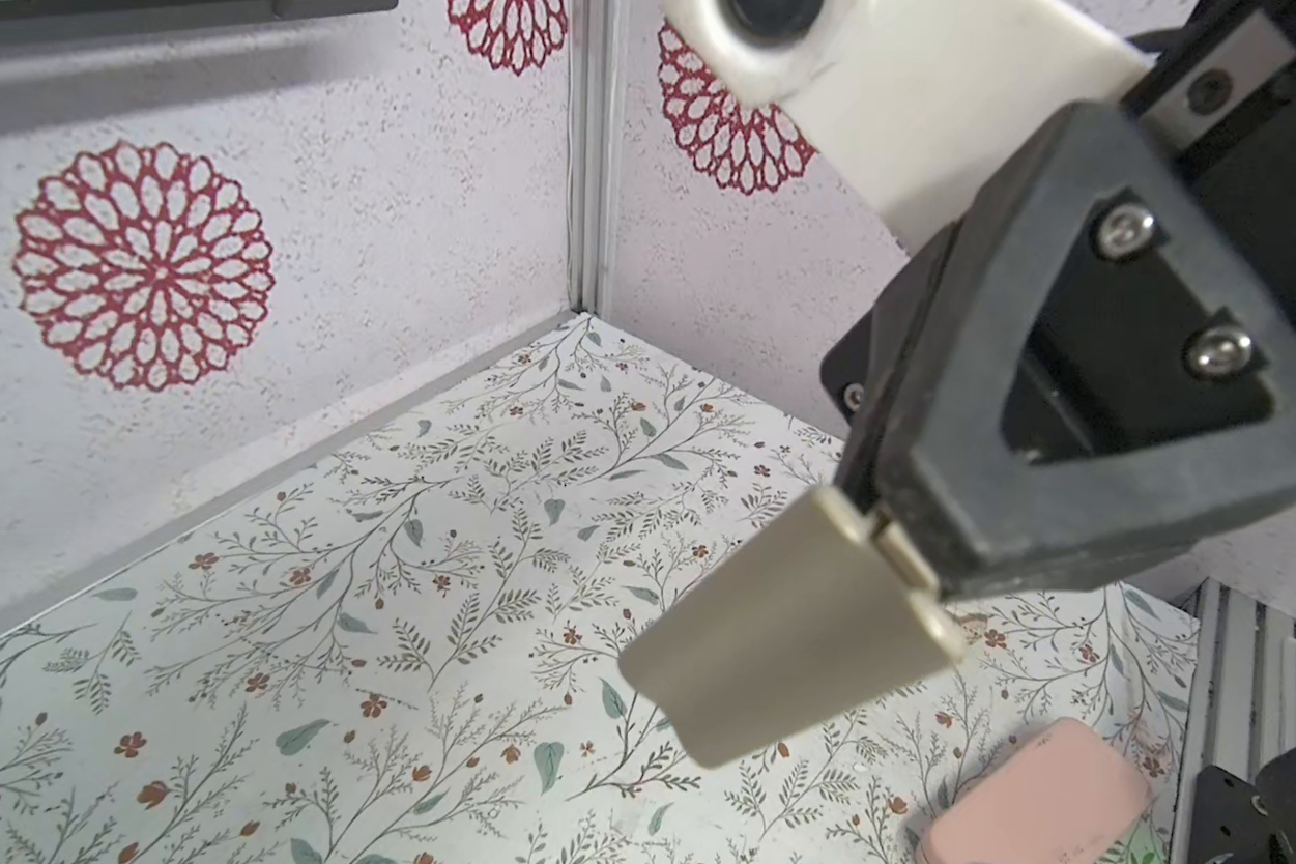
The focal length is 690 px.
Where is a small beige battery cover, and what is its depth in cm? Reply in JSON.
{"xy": [813, 624], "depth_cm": 8.4}
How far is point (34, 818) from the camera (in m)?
0.401
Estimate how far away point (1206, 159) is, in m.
0.114
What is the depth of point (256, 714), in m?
0.458
